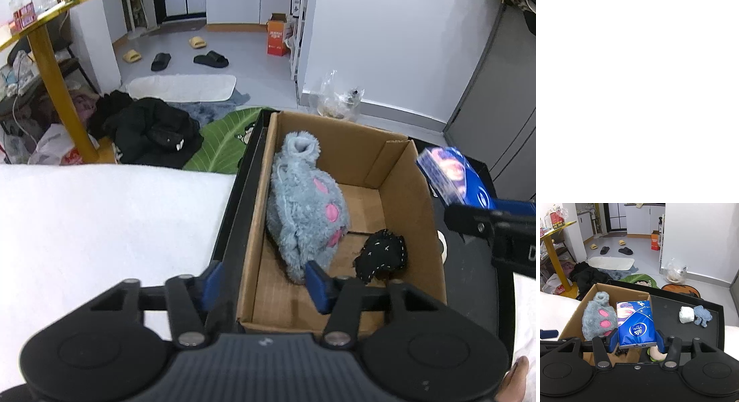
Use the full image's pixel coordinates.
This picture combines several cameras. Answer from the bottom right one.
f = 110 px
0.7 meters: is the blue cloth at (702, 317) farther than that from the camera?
no
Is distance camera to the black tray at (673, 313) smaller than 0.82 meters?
yes
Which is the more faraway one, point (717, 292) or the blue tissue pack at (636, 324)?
point (717, 292)
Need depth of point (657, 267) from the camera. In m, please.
1.336 meters
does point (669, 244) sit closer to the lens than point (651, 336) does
no
